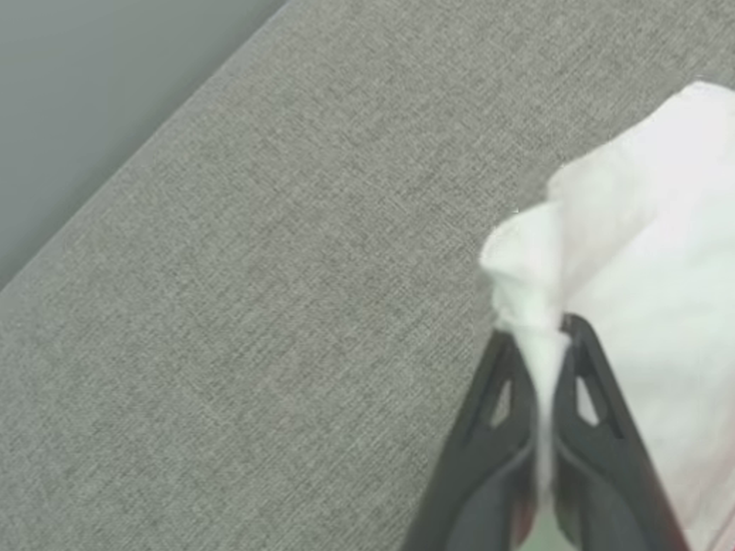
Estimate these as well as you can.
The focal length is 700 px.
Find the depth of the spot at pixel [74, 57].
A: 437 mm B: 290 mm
A
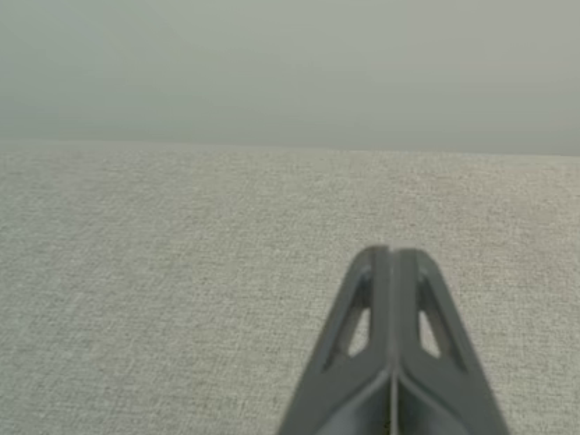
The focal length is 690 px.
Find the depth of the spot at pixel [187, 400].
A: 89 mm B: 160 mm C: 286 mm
C
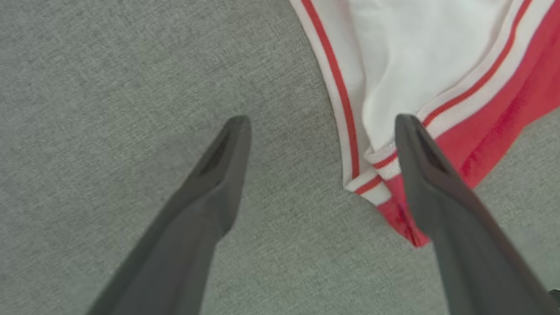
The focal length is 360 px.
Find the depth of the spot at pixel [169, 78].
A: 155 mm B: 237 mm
A
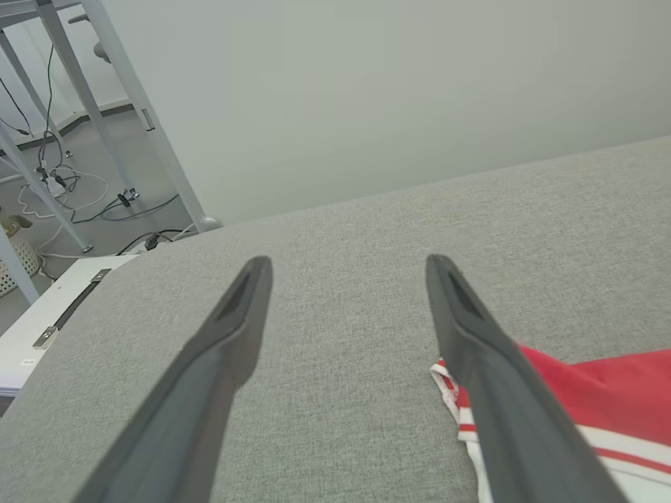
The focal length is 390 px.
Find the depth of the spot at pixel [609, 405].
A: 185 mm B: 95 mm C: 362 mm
A
